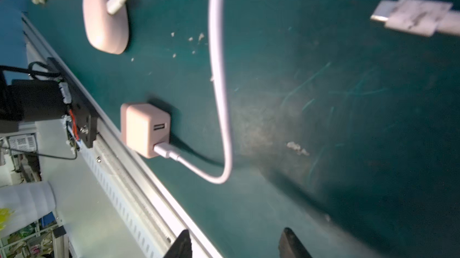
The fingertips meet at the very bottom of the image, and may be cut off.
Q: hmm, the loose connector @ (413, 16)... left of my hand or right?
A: Right.
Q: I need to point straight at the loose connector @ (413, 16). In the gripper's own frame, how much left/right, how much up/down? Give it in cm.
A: Right by 7.6 cm / up by 9.5 cm.
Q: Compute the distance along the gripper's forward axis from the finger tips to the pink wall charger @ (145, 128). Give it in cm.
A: 9.1 cm.
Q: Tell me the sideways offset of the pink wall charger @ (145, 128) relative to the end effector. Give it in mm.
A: Left by 81 mm.
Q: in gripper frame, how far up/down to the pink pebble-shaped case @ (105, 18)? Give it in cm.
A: Up by 10.4 cm.
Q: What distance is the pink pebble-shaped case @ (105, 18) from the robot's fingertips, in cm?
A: 21.6 cm.
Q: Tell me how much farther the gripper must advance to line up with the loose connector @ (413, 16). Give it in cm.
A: 2.9 cm.
